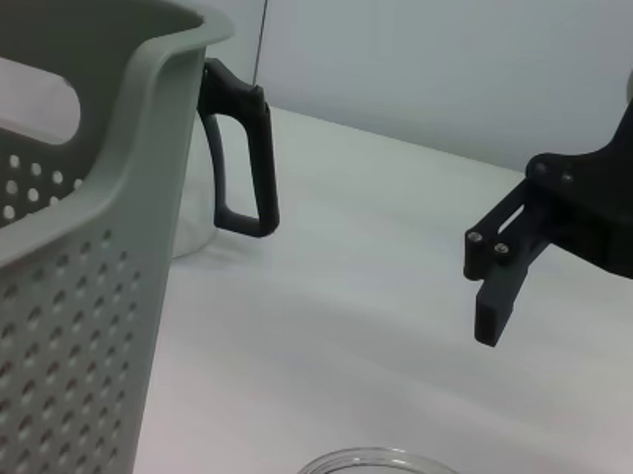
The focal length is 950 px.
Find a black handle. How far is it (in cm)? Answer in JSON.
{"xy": [226, 94], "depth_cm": 55.5}
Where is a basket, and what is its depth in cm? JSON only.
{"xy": [7, 262], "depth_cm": 20.4}
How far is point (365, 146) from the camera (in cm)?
87.1
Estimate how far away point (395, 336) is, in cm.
53.4
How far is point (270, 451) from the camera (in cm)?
41.5
